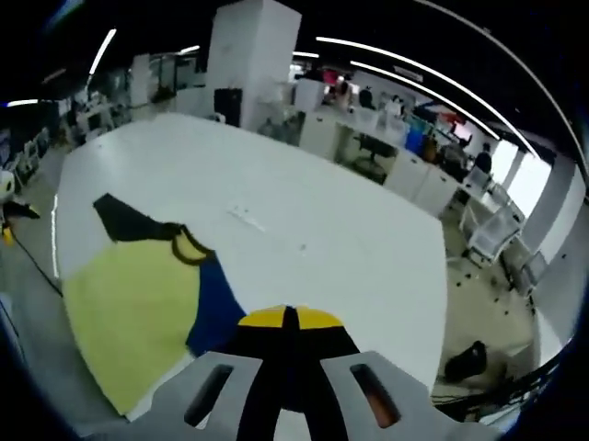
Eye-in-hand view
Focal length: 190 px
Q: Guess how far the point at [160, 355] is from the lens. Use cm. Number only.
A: 23.3
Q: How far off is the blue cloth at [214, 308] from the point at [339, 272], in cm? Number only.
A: 30.2
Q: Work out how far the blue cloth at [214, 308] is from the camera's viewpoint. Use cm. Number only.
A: 33.7
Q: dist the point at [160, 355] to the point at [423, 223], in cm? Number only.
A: 97.6
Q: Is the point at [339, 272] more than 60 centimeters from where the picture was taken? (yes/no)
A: no
